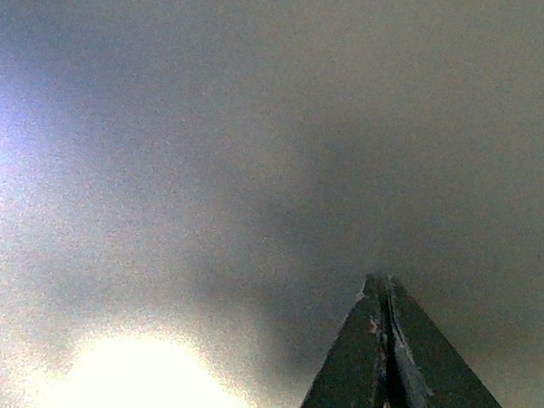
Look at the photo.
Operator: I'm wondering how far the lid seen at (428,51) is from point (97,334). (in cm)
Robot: around 8.8 centimeters
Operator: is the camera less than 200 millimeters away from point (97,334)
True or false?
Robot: true
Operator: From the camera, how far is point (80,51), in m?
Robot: around 0.104 meters
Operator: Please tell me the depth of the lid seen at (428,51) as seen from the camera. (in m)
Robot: around 0.104 meters
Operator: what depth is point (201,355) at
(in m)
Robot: around 0.107 meters
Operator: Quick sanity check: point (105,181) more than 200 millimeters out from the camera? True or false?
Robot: false
